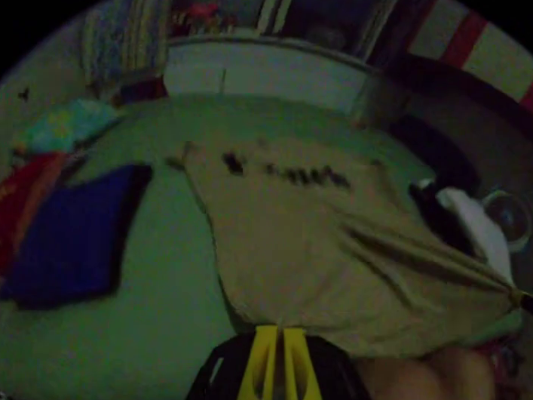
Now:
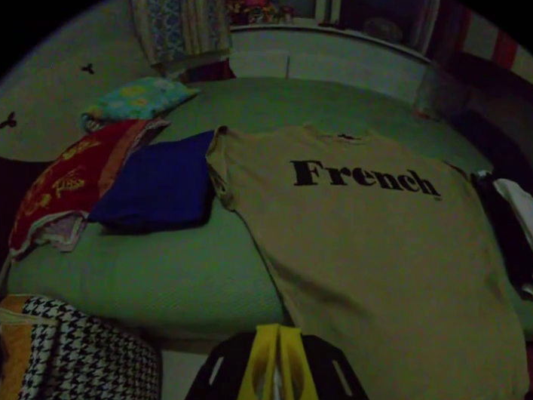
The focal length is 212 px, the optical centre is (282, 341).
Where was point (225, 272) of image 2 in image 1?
[144, 353]
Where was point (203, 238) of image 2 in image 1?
[115, 310]
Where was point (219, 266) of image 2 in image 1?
[136, 346]
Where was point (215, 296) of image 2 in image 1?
[139, 380]
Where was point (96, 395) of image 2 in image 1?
out of view
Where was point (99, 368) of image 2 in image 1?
out of view
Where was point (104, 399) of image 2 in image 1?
out of view
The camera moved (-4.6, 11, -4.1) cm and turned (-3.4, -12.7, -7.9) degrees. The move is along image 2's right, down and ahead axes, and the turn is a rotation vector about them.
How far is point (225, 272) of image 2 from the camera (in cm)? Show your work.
Match in image 1: (144, 353)
Lens distortion: too large to triangulate
Depth by eye: about 40.9 cm
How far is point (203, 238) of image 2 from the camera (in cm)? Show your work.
Match in image 1: (115, 310)
Lens distortion: too large to triangulate
Depth by eye: about 41.6 cm
